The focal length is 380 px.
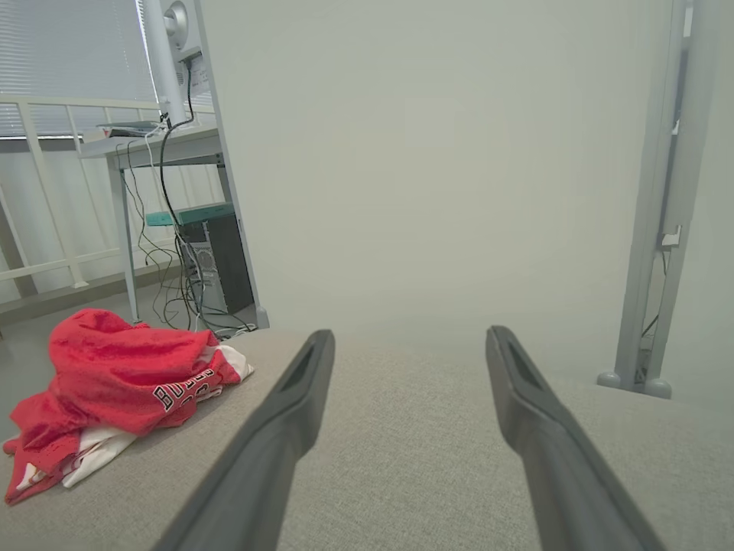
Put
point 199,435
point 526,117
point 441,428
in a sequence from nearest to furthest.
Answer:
1. point 441,428
2. point 199,435
3. point 526,117

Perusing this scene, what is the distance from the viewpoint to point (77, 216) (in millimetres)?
2457

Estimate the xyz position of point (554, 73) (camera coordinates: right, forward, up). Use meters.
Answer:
(0.285, 0.566, 0.308)

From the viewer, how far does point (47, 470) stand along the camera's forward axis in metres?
0.318

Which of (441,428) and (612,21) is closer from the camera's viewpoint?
(441,428)

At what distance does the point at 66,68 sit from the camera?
7.519 feet

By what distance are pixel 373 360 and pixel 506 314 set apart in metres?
0.345

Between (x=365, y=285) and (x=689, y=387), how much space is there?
0.658 m

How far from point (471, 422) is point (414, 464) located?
7.5 cm

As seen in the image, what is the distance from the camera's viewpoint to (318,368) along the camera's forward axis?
0.089 metres

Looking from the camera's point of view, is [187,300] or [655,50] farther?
[187,300]

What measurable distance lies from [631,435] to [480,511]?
0.160 meters

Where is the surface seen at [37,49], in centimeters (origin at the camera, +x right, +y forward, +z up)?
(-174.4, 217.3, 119.5)

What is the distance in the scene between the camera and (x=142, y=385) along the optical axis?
362 millimetres

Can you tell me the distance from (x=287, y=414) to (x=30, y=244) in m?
2.834

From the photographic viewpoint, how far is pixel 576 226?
594mm

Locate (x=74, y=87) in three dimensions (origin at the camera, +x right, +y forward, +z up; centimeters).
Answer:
(-165.1, 232.8, 106.0)

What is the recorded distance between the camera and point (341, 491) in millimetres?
269

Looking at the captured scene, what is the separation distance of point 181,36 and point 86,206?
176.5 cm

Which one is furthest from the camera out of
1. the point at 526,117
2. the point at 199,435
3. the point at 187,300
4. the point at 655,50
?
the point at 187,300

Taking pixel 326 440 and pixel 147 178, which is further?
pixel 147 178

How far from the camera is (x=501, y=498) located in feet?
0.795

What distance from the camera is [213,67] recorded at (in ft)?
3.345
